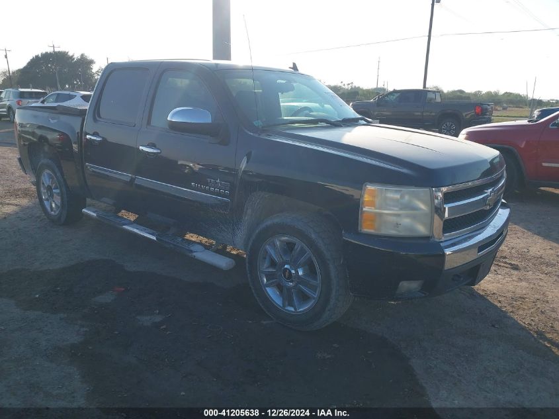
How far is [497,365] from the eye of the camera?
301 cm

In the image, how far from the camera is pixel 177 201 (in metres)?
4.03

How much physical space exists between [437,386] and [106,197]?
3.78 metres

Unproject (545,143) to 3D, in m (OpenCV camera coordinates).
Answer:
(4.07, -1.00, 6.99)

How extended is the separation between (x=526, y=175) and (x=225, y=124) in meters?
5.62

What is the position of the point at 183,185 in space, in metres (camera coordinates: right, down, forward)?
(-0.82, -0.21, 3.92)

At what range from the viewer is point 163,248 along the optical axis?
5105mm

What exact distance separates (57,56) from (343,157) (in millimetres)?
77101

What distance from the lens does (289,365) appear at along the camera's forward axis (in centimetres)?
295

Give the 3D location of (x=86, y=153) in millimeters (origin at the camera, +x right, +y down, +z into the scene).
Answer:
(-2082, -601, 4941)

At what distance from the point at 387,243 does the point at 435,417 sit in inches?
39.6

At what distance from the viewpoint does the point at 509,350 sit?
10.5 feet

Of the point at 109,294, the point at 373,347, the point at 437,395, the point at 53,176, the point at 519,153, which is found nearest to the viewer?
the point at 437,395

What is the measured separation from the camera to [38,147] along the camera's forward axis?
19.3ft

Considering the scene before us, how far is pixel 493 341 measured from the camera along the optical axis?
3301 mm

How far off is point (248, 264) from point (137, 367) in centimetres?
111

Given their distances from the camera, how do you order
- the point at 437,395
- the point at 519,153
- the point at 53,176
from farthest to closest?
1. the point at 519,153
2. the point at 53,176
3. the point at 437,395

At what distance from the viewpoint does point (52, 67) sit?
67188 mm

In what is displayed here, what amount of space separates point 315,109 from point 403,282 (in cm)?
201

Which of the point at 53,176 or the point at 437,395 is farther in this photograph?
the point at 53,176

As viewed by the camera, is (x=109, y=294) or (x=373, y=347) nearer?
(x=373, y=347)

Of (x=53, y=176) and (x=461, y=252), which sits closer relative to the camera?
(x=461, y=252)

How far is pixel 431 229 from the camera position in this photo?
2863mm
